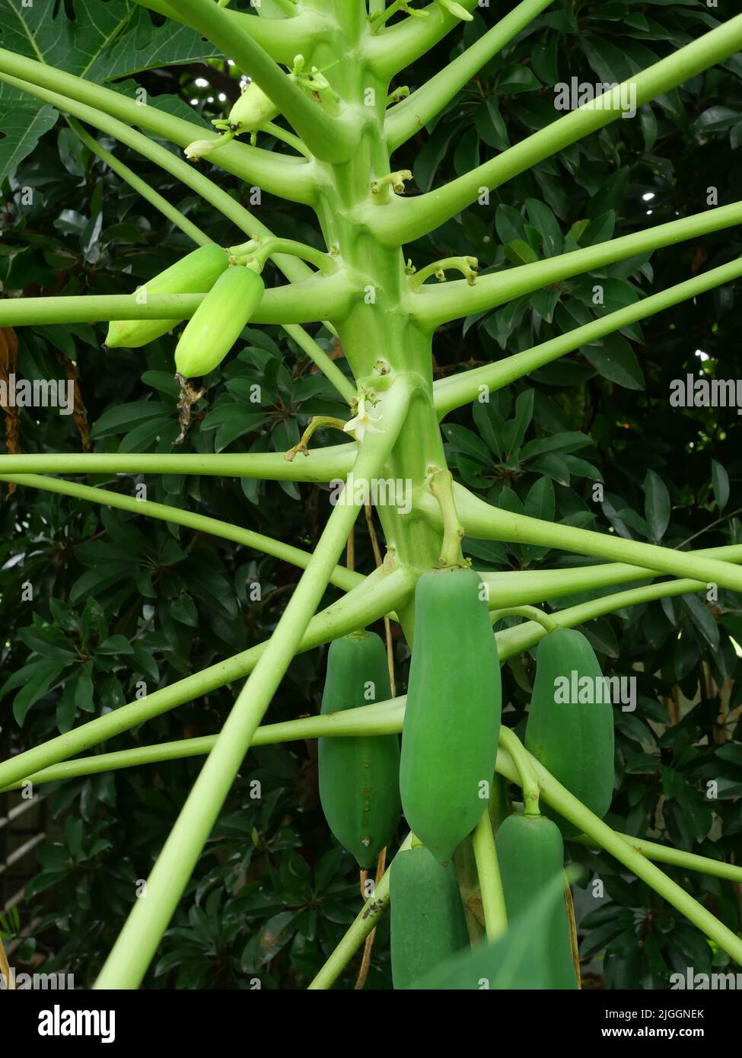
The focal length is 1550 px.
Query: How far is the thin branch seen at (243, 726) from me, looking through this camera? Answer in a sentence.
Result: The depth of the thin branch seen at (243, 726) is 1.19 m.
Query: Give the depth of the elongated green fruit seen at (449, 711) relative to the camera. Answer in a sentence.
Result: The depth of the elongated green fruit seen at (449, 711) is 1.37 m.
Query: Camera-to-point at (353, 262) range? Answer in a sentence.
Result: From the viewpoint of this photo, the point at (353, 262) is 1.58 m away.
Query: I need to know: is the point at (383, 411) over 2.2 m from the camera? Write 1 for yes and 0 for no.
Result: 0
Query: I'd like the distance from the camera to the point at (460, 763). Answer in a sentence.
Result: The point at (460, 763) has a depth from the camera of 1.37 m.
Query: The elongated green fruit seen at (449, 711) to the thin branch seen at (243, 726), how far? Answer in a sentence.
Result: The estimated distance from the thin branch seen at (243, 726) to the elongated green fruit seen at (449, 711) is 0.24 m.
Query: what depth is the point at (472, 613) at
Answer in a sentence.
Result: The image puts the point at (472, 613) at a depth of 1.39 m.
